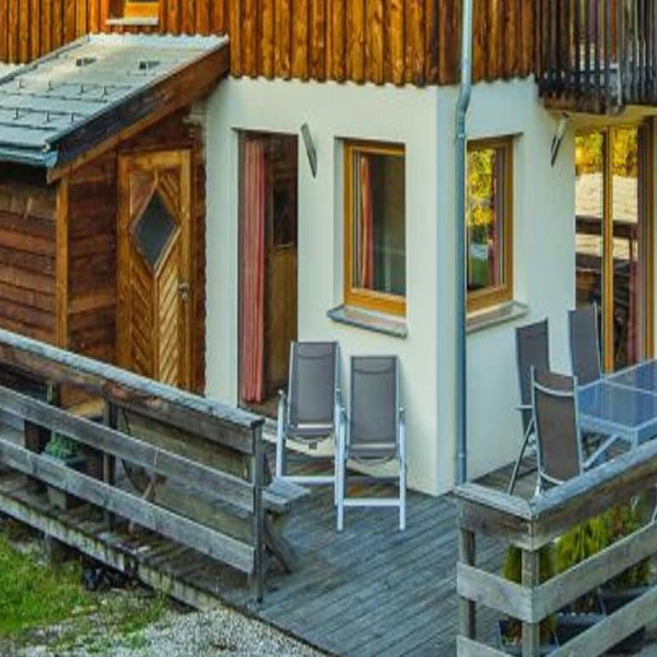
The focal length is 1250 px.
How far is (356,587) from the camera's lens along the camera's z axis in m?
7.57

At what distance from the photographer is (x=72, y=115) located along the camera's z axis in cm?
945

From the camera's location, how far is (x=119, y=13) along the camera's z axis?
11233mm

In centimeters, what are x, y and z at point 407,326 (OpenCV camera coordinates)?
(57, -3, 898)

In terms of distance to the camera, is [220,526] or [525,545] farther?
[220,526]

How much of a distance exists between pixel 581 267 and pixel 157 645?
6.72 meters

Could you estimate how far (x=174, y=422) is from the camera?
24.9 ft

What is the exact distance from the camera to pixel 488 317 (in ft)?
30.4

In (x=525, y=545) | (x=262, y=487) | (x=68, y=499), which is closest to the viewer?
(x=525, y=545)

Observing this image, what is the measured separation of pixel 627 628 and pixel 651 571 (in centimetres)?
58

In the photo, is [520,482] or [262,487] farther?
[520,482]

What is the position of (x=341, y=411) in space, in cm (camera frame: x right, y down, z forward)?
(9, 55, 871)

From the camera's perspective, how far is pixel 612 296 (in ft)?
36.7

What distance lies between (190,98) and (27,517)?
3.48 meters

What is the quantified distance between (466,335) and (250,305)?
7.09 ft

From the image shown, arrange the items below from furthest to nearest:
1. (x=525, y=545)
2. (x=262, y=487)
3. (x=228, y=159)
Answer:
1. (x=228, y=159)
2. (x=262, y=487)
3. (x=525, y=545)

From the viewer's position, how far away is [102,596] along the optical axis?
794 cm

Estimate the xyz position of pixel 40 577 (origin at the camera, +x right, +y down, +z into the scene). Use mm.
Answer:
(-1821, 1556, 8265)

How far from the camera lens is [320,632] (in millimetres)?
6999

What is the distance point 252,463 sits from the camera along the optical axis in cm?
700

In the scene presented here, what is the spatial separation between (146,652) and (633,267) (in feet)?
20.1

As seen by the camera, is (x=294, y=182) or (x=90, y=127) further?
(x=294, y=182)

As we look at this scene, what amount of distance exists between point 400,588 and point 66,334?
144 inches
